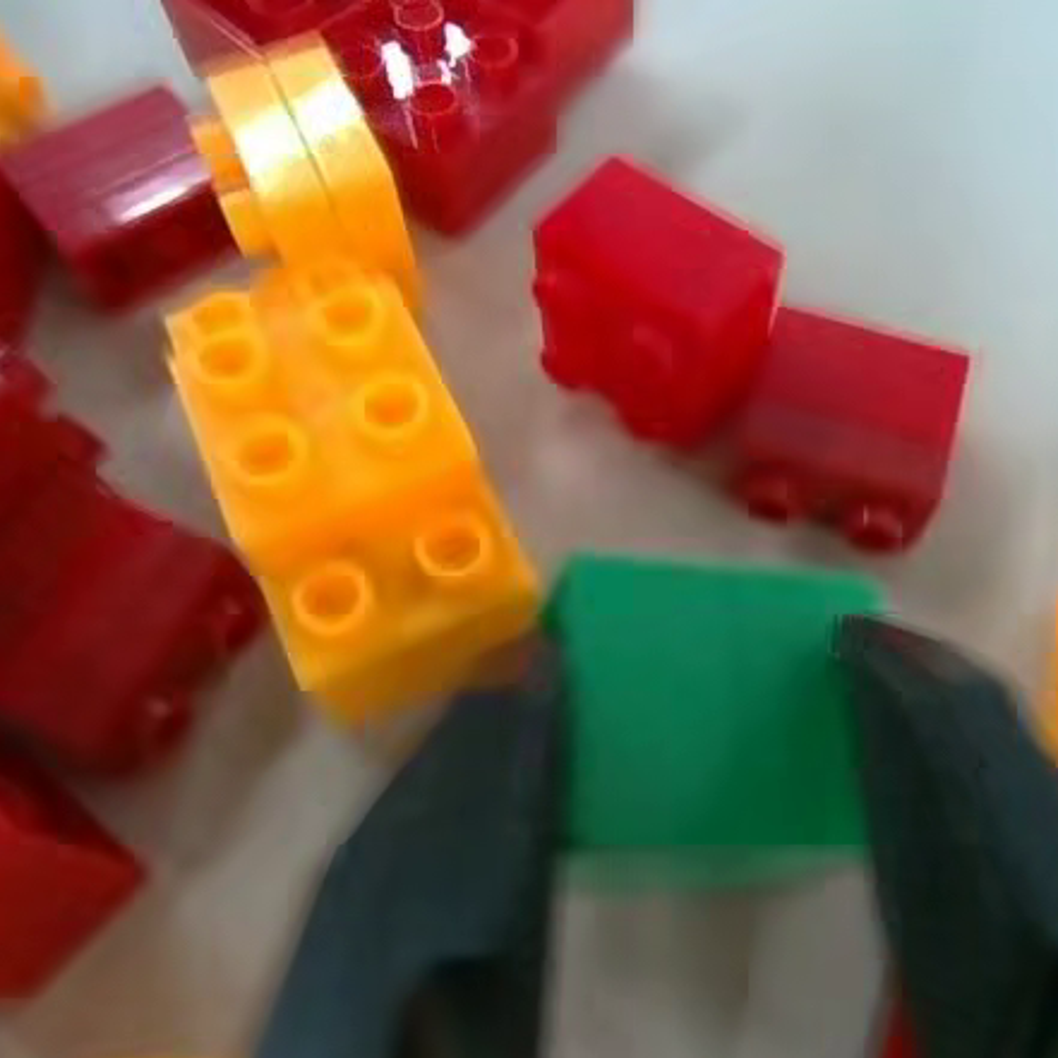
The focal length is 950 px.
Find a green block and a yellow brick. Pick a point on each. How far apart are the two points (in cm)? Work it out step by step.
Green block: at (711, 744), depth ≈ 9.7 cm
Yellow brick: at (327, 425), depth ≈ 11.2 cm
Offset across the image ≈ 5.7 cm
Depth offset = 11.2 - 9.7 = 1.5 cm
Straight-line distance = √(offset across the image² + depth offset²) = √(5.7² + 1.5²) = 5.9 cm
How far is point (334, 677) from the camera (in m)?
0.104
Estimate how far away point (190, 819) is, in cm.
11.8
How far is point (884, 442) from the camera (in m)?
0.131
